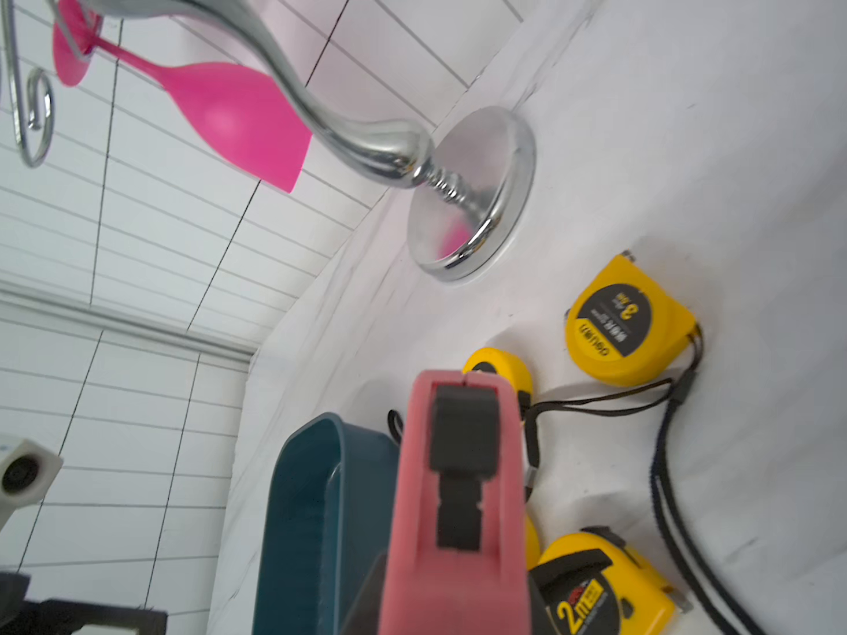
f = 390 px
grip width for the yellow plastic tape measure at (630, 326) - 6 cm.
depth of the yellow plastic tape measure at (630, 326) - 19 cm.
